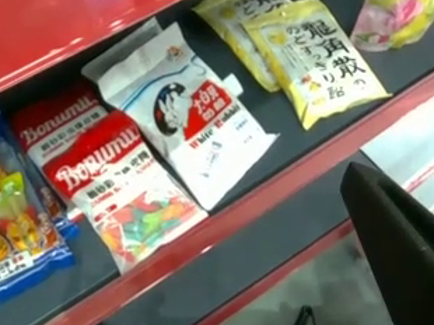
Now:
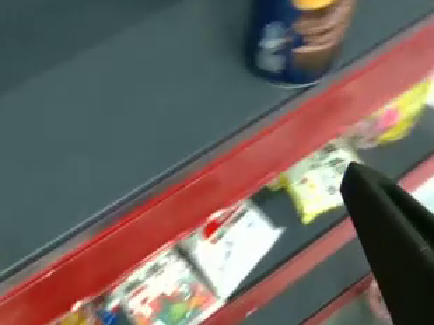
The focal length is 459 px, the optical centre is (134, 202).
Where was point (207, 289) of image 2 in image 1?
[187, 198]
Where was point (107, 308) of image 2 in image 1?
[66, 217]
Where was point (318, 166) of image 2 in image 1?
[324, 64]
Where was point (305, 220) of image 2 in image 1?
[306, 125]
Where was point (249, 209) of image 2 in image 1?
[240, 109]
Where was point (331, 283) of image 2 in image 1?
[318, 220]
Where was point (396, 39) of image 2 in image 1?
out of view
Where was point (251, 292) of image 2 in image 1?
[238, 203]
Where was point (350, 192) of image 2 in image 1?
on the gripper
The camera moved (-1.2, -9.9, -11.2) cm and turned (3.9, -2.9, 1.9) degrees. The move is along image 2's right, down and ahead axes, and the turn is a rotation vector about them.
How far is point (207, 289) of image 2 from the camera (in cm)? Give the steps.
Match in image 1: (187, 198)
Lens distortion: small
With the camera's turn undone = (187, 198) rotated by (-3.9, 2.9, -1.9) degrees = (211, 227)
Parallax in y = 227 - 289 = -62 px
Pixels from centre = 227 - 202 = 25 px
Depth = (focal length · move down - pixels from centre · move ahead) / parallax = (459 · (-9.9) - 25 · (-11.2)) / (-62) = (-4544.1 - (-280)) / (-62) = -4264.1 / (-62) = 68.8 cm
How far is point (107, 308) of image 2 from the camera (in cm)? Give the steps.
Match in image 1: (66, 217)
Lens distortion: small
With the camera's turn undone = (66, 217) rotated by (-3.9, 2.9, -1.9) degrees = (90, 250)
Parallax in y = 250 - 308 = -58 px
Pixels from centre = 250 - 202 = 48 px
Depth = (focal length · move down - pixels from centre · move ahead) / parallax = (459 · (-9.9) - 48 · (-11.2)) / (-58) = (-4544.1 - (-537.6)) / (-58) = -4006.5 / (-58) = 69.1 cm
